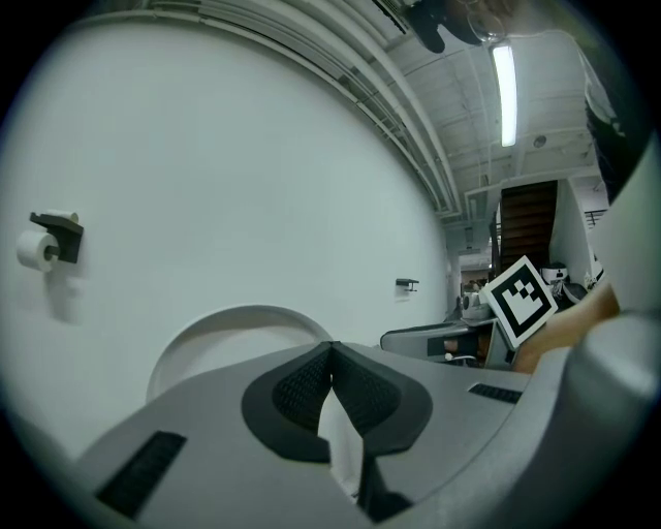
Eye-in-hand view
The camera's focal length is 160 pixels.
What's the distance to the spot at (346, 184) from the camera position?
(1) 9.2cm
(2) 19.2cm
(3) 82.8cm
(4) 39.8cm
3

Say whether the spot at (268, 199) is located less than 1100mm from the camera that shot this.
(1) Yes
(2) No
1

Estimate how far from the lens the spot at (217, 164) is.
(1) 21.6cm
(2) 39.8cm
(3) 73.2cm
2

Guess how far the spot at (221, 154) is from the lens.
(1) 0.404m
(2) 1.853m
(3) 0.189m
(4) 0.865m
1

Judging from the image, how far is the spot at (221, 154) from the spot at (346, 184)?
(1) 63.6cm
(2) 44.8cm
1

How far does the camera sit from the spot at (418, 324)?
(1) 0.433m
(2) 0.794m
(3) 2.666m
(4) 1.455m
4

